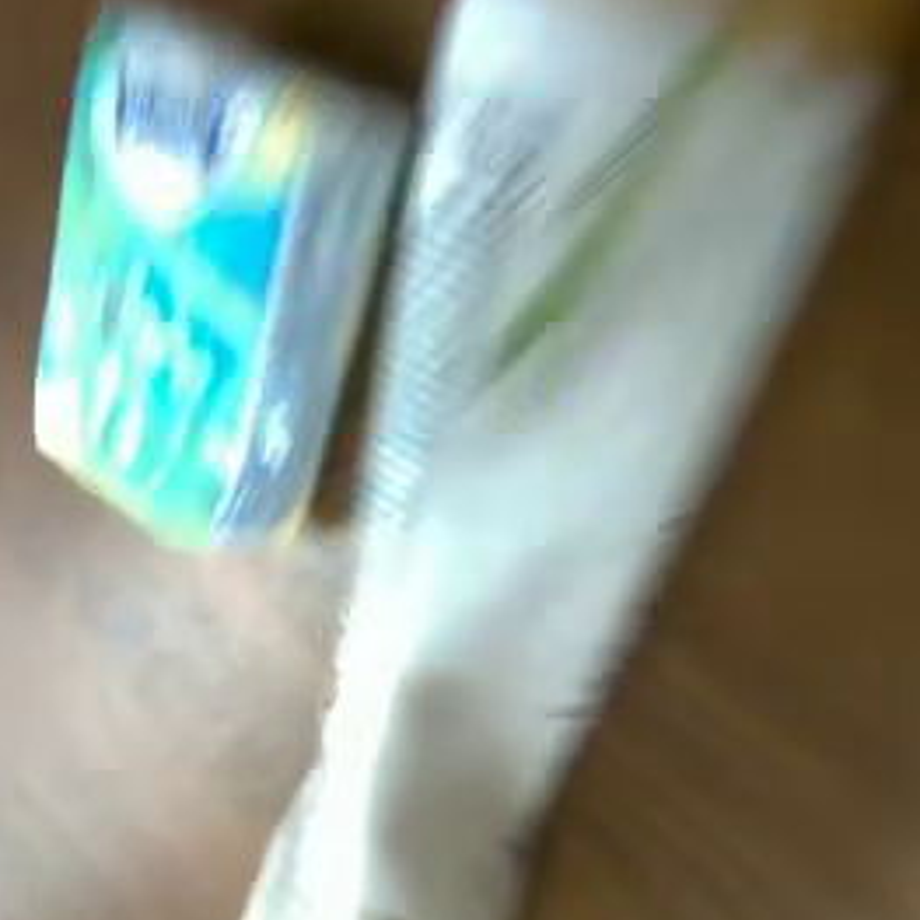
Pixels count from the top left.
Q: What's the real length of the small box @ (232, 159), longest dimension in millimeters? Roughly is fine.
A: approx. 77 mm
